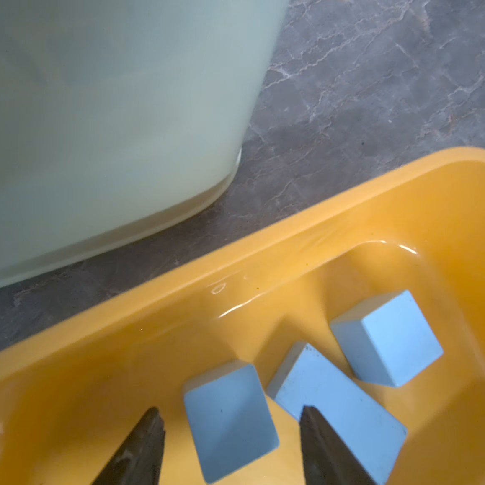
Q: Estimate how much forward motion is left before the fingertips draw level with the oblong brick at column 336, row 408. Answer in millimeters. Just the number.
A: 20
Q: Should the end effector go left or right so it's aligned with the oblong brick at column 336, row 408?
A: right
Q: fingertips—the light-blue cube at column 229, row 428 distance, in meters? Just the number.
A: 0.012
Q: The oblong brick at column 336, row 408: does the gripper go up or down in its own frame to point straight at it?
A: down
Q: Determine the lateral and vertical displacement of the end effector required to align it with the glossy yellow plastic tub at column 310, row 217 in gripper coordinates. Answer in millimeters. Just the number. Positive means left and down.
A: [-25, -57]
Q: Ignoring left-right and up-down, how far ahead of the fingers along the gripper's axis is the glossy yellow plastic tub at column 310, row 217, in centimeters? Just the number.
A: 2.2
